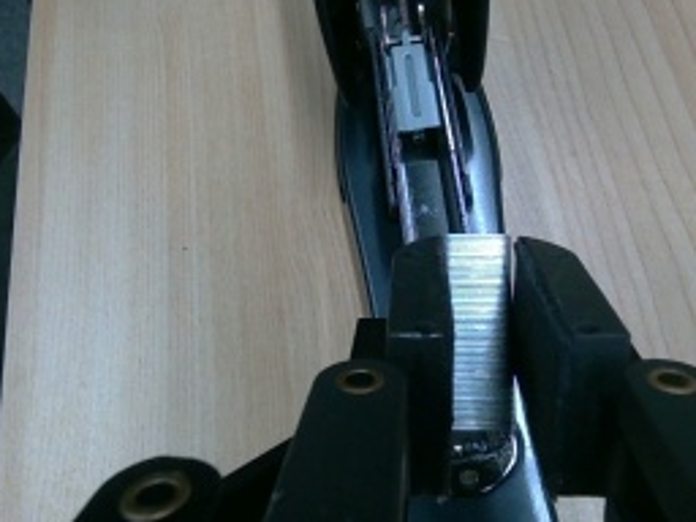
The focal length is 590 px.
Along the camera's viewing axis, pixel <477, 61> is 166 mm out.
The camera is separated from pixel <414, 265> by 93 mm.
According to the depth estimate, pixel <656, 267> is 178 mm from the camera.
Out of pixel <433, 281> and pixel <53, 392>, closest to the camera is pixel <433, 281>.
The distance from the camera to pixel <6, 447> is 190 mm.
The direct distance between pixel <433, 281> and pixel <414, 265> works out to 6 mm.
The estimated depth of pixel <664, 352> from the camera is 168 mm.
